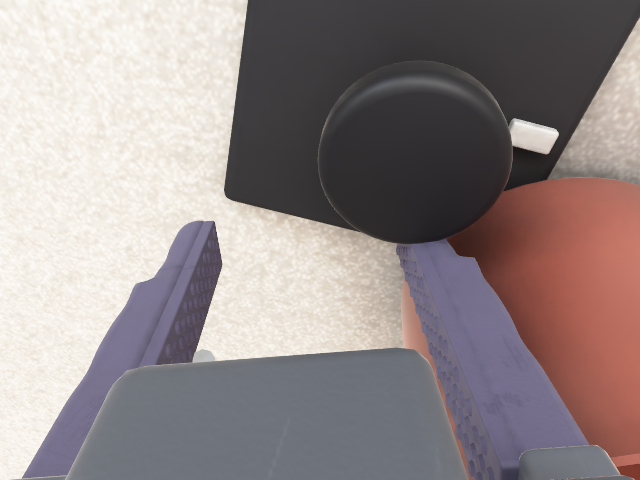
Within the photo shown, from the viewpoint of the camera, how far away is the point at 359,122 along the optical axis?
0.12 meters

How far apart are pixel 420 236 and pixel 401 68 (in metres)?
0.04

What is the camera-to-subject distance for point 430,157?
0.12 meters

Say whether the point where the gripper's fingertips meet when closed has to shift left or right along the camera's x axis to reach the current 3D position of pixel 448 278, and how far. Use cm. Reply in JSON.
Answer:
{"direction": "right", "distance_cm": 3.4}

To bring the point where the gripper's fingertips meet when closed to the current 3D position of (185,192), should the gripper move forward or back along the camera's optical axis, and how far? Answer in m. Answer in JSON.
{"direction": "forward", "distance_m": 0.029}

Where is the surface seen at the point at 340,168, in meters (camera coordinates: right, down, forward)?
(0.005, -0.018, 0.127)

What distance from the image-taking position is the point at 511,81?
15.6cm

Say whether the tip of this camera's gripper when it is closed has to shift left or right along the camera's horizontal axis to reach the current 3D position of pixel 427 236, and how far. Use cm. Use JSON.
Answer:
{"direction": "right", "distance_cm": 3.3}

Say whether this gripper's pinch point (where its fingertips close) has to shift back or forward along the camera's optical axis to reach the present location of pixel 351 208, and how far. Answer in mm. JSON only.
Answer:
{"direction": "back", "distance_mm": 35}

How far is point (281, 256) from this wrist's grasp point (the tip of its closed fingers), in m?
0.04

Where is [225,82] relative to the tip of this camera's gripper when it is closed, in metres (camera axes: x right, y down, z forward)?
(-0.027, -0.051, 0.001)

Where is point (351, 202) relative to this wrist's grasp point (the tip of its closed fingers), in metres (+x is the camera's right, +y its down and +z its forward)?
(0.012, -0.008, -0.036)

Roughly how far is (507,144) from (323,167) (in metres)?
0.04

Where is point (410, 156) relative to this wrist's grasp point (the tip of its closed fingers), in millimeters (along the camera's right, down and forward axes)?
(26, -19, -45)

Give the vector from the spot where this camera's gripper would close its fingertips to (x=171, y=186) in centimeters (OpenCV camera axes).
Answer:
(-5.3, -1.9, 2.8)

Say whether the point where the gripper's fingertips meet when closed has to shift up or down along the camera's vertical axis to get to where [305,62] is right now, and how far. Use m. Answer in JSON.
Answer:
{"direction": "up", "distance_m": 0.054}

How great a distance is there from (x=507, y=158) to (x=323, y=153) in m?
0.04

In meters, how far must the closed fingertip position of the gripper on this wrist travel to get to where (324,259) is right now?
0.04

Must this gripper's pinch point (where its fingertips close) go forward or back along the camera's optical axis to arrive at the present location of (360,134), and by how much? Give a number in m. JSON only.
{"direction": "back", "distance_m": 0.047}

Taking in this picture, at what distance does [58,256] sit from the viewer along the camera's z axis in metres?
0.22
